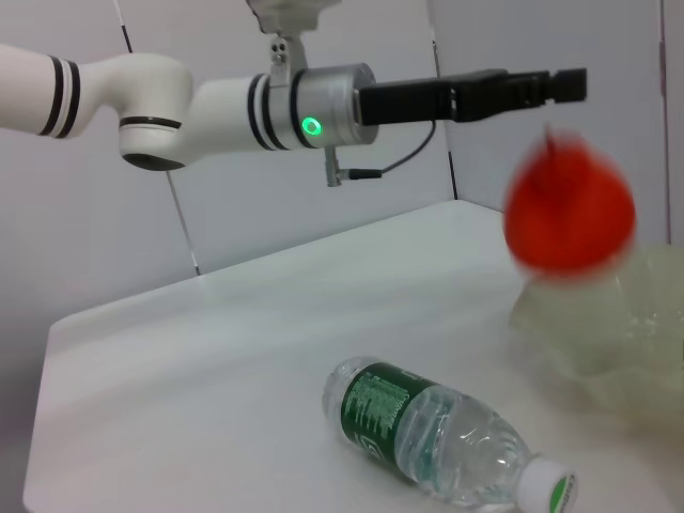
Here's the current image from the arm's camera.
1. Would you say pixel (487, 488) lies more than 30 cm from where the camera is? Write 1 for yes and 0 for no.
1
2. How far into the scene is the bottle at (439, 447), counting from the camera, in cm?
37.7 cm
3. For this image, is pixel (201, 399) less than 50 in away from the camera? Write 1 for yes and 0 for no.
1
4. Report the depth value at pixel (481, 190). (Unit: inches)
36.7 in
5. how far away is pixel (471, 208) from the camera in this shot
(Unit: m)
0.941 m
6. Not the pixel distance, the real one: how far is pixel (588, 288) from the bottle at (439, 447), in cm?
24.3 cm
